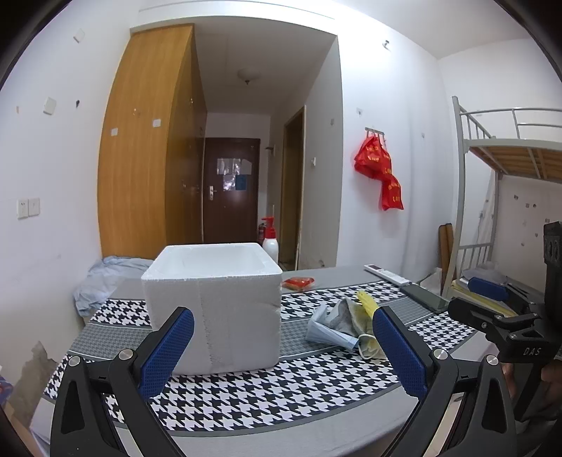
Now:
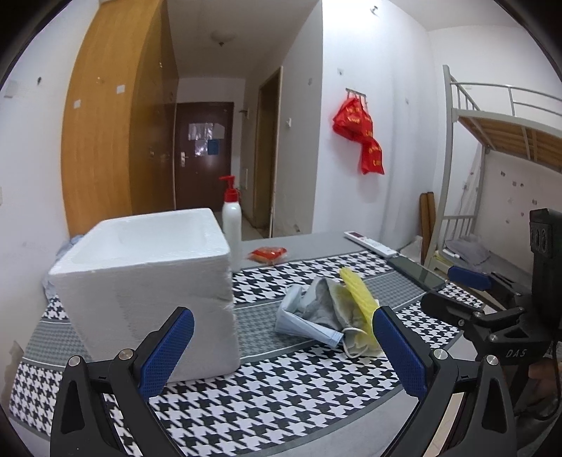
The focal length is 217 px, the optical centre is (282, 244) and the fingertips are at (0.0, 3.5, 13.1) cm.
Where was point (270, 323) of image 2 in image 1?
[301, 334]
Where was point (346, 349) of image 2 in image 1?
[361, 352]
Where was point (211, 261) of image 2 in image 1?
[270, 278]
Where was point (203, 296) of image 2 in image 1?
[262, 302]
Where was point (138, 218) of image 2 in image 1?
[199, 246]
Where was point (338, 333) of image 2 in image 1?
[354, 338]
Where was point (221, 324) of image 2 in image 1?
[272, 324]
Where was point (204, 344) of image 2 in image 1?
[257, 341]
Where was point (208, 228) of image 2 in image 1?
[263, 257]
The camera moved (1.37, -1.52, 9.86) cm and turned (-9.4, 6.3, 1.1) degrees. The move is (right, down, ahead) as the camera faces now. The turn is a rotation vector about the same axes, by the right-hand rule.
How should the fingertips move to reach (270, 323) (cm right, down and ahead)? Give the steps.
In image 1: (301, 334)
Lens distortion: too large to triangulate
Depth by eye ≈ 31.6 cm
Right of the camera ≈ -1.9 cm
Down from the camera ≈ 12.1 cm
Offset = (right, down, depth) - fingertips = (-1.9, 12.1, 31.6) - (0.0, 3.5, 13.1) = (-1.9, 8.6, 18.5) cm
Between the fingers? no
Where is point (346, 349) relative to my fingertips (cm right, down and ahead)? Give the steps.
In image 1: (361, 352)
Lens distortion: too large to triangulate
Depth by eye ≈ 25.7 cm
Right of the camera ≈ 8.6 cm
Down from the camera ≈ 14.1 cm
Offset = (right, down, depth) - fingertips = (8.6, 14.1, 25.7) - (0.0, 3.5, 13.1) = (8.6, 10.6, 12.6) cm
Between the fingers? no
